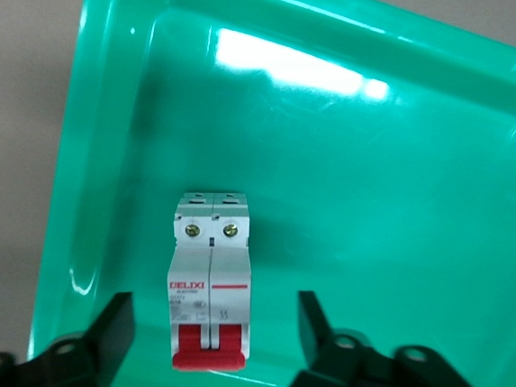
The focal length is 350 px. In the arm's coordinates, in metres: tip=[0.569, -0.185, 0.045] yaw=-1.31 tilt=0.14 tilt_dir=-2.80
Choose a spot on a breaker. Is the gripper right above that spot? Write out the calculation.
Breaker: pixel (211, 273)
Going straight down, the gripper lands at: (215, 303)
Offset right in the picture ~ 0.000 m
Offset up in the picture ~ 0.022 m
Picture right, in the arm's axes = (cos(yaw), sin(yaw)) = (cos(-1.31), sin(-1.31)) = (0.258, -0.966)
Picture up, in the arm's axes = (-sin(yaw), cos(yaw)) = (0.966, 0.258)
Move = offset right * picture right + offset up * picture up = 0.000 * (0.258, -0.966) + 0.022 * (0.966, 0.258) = (0.021, 0.006) m
Goal = tip + move = (0.569, -0.185) + (0.021, 0.006) = (0.590, -0.179) m
Distance to move = sqrt(0.021**2 + 0.006**2) = 0.022 m
Lined up (within 0.02 m)? 0.022 >= 0.02, so no
